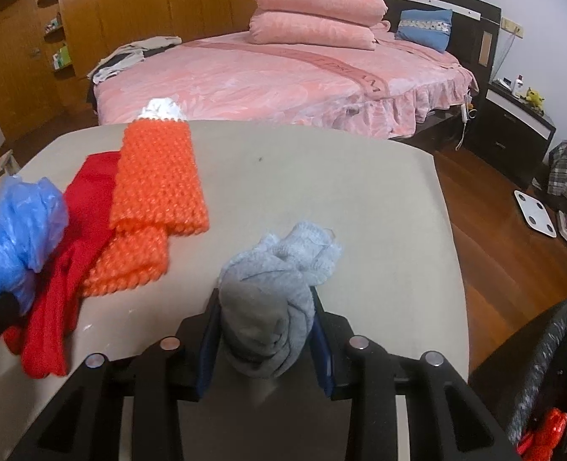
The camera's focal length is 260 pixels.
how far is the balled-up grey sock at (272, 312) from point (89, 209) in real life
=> about 153 mm
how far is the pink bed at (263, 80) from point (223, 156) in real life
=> about 437 mm
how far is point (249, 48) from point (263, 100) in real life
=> about 659 mm
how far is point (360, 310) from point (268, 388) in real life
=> about 62 mm
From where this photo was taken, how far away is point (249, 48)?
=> about 888 mm
